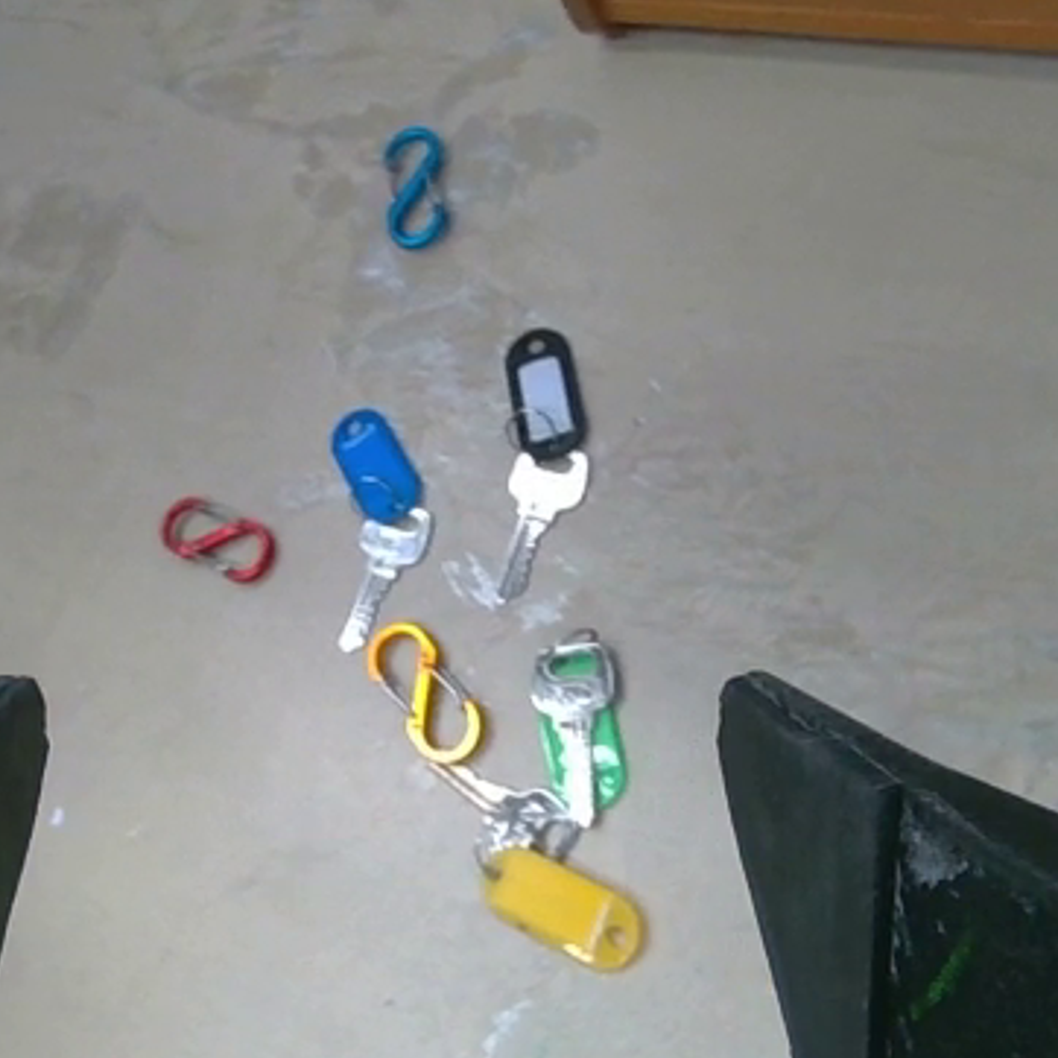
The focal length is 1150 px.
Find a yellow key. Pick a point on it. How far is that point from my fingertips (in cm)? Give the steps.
Where the fingertips would meet: at (378, 695), depth ≈ 15.0 cm
Yellow key: at (539, 895), depth ≈ 32.6 cm
Forward = object depth − fingertip depth = 32.6 − 15.0 = 17.6 cm
Right of the fingertips ≈ 4.4 cm
Down from the fingertips ≈ 7.6 cm
Distance = √(forward² + right² + down²) = √(17.6² + 4.4² + 7.6²) = 19.7 cm
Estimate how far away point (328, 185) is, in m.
0.45
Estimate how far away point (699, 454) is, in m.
0.35
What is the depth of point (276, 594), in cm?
40.7
